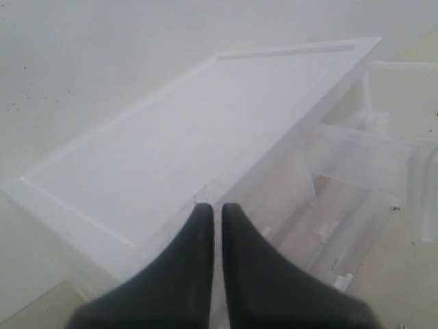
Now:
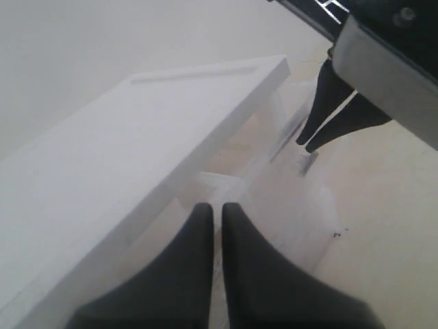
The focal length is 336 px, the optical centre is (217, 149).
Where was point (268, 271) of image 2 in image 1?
on the gripper
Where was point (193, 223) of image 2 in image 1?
on the gripper
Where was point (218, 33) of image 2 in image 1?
[302, 24]
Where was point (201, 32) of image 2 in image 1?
[285, 22]
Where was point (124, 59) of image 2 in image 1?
[209, 42]
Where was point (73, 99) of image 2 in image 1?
[159, 75]
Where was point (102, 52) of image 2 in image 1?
[191, 33]
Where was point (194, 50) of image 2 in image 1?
[275, 39]
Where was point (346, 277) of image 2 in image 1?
[405, 290]
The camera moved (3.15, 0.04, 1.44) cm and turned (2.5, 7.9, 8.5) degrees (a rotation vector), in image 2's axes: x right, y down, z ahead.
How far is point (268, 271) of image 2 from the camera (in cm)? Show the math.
Same point in image 1: it moves with the camera, so can't triangulate
Depth by eye ~ 7.3 cm
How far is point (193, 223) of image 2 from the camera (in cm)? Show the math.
Same point in image 1: it moves with the camera, so can't triangulate
Depth by eye ~ 10.1 cm
